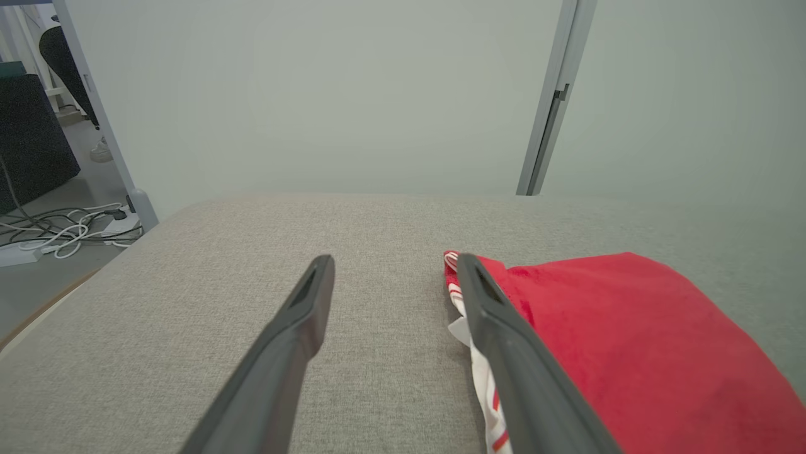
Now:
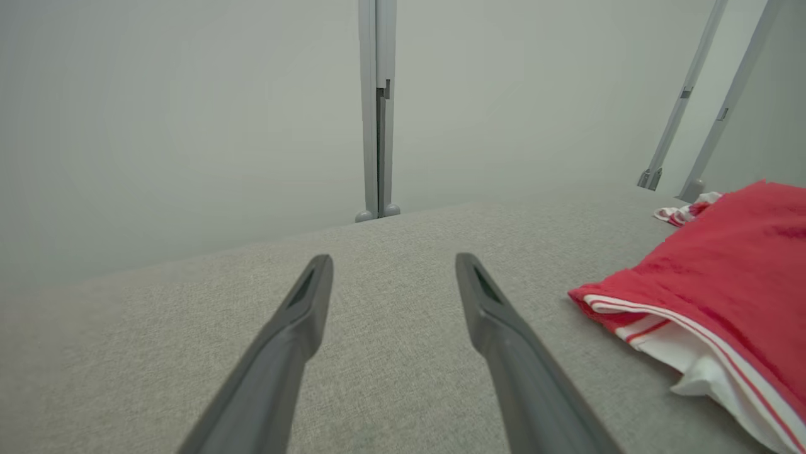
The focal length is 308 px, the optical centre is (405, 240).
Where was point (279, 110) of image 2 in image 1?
[472, 101]
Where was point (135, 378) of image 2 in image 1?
[410, 237]
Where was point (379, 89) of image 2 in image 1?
[557, 92]
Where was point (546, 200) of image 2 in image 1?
[701, 210]
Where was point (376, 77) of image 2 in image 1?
[557, 81]
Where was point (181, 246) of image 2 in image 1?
[375, 191]
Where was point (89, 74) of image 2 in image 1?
[358, 62]
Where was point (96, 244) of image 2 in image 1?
[326, 177]
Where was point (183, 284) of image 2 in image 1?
[418, 203]
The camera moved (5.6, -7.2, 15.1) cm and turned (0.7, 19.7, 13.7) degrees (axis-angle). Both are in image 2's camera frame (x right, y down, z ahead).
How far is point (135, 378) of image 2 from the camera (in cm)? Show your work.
In image 1: (410, 237)
Lens distortion: too large to triangulate
Depth by eye ≈ 18.2 cm
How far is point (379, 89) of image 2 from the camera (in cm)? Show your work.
In image 1: (557, 92)
Lens distortion: small
Corrected for the turn = (557, 92) rotated by (-0.7, -19.7, -13.7) degrees = (407, 91)
Disparity in x = 407 - 379 = 28 px
Pixels from centre = 407 - 405 = 2 px
Depth = (focal length · move right - pixels from centre · move ahead) / disparity = (308 · 5.6 - 2 · 15.1) / 28 = (1724.8 - 30.2) / 28 = 1694.6 / 28 = 60.5 cm
